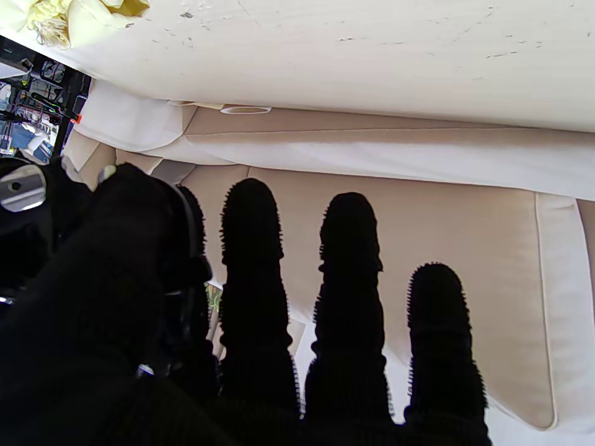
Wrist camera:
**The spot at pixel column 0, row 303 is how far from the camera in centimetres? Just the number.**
13.0

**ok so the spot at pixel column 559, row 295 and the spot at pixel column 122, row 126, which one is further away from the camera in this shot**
spot at pixel column 122, row 126

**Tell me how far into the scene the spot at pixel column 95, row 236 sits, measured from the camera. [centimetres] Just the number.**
6.3

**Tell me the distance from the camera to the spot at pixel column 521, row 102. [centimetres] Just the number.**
33.9

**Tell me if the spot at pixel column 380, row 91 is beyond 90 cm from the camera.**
No

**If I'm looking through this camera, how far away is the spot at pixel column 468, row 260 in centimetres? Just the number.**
37.2

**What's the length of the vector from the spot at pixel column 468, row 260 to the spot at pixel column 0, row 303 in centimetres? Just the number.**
38.9

